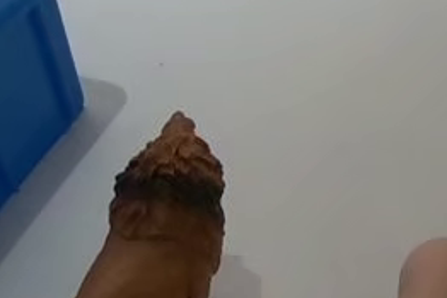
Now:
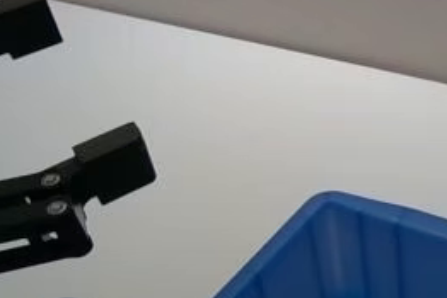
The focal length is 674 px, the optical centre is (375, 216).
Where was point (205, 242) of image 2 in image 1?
out of view
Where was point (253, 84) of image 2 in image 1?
out of view
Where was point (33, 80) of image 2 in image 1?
out of view
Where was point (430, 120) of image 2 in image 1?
out of view
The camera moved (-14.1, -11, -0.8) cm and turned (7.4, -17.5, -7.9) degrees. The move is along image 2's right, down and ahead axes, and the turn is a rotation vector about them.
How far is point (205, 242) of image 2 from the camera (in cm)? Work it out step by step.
In image 1: out of view, so can't triangulate
Depth by eye ≈ 45.2 cm
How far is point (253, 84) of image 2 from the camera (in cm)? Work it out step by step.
In image 1: out of view, so can't triangulate
Depth by eye ≈ 61.4 cm
